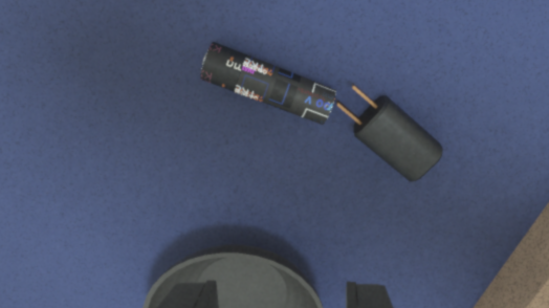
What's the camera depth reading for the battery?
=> Its depth is about 24.6 centimeters.
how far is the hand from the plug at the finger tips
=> 17.7 centimeters.
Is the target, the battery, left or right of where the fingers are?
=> My answer: left.
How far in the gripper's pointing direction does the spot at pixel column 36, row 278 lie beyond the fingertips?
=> Roughly 19.3 centimeters.
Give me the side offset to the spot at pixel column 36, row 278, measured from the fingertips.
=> About 19.3 centimeters to the left, I think.
